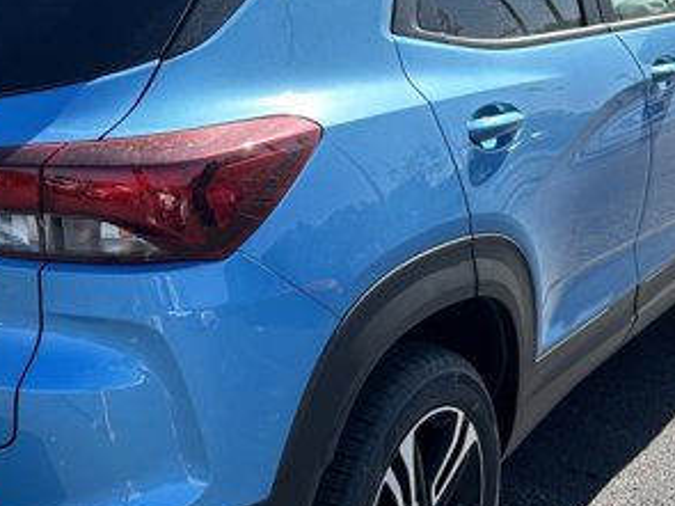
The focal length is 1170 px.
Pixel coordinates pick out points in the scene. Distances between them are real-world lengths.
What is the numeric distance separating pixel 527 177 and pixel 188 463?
1.15 m

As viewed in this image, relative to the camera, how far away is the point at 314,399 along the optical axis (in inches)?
80.2

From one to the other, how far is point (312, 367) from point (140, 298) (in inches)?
14.6

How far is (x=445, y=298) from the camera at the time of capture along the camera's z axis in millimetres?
2358

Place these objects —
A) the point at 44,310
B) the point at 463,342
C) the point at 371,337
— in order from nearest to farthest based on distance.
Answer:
1. the point at 44,310
2. the point at 371,337
3. the point at 463,342

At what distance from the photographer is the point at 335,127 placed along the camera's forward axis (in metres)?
2.06

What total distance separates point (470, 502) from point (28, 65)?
4.68 feet

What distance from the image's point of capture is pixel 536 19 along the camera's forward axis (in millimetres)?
2926

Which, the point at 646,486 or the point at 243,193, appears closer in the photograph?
the point at 243,193

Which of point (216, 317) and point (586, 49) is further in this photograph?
point (586, 49)

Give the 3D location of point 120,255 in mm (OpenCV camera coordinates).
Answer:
(-339, 4, 1803)

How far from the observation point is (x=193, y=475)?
6.16ft

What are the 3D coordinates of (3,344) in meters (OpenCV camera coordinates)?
(-0.53, 0.15, 1.81)

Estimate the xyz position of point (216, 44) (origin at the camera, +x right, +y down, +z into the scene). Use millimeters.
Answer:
(-204, -351, 1959)

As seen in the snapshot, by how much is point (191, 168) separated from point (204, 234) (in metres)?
0.11

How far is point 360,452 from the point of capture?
7.23 ft

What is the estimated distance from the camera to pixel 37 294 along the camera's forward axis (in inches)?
70.5

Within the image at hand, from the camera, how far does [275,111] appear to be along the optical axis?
1983 mm

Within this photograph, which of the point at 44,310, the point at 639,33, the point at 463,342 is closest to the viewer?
the point at 44,310

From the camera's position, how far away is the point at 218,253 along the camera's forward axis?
6.10 ft

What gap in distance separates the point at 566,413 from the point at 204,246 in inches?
99.4

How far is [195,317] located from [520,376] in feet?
3.96

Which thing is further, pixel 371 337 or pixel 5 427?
pixel 371 337
